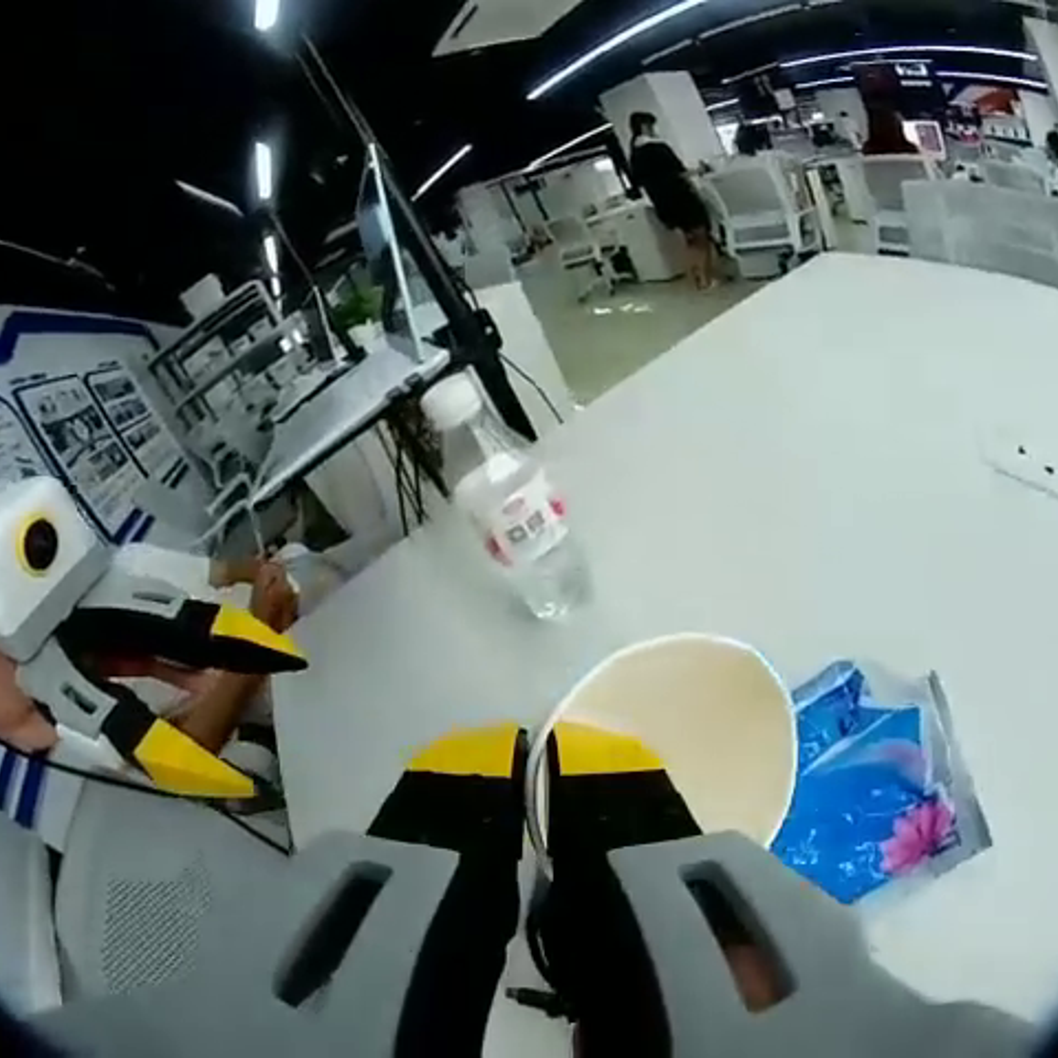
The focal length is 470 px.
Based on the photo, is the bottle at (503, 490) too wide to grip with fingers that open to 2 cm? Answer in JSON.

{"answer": true}

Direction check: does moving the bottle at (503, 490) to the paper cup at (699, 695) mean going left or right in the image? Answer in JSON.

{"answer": "right"}

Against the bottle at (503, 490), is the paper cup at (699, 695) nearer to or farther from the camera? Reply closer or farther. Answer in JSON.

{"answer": "closer"}

